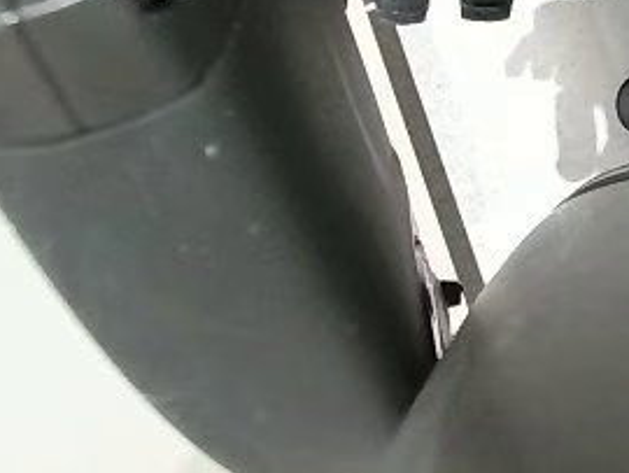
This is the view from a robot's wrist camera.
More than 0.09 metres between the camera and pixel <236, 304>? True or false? False.
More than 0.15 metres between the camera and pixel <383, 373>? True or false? False.
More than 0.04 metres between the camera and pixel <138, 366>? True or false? True.
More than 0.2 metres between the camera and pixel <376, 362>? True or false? False.
